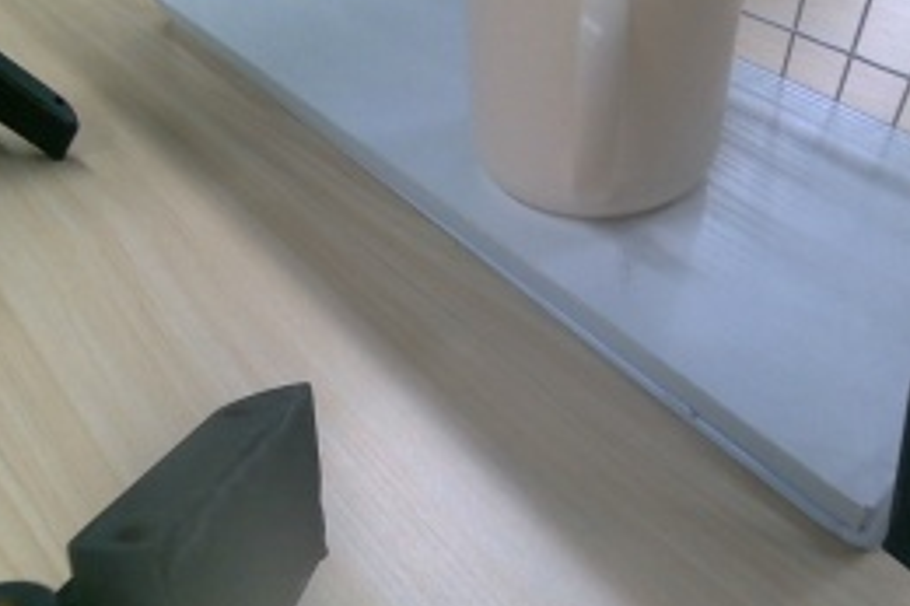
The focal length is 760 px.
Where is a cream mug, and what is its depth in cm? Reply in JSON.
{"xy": [600, 33], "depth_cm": 17.4}
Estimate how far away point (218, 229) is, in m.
0.27
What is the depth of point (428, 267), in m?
0.25
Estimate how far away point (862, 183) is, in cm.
26.1
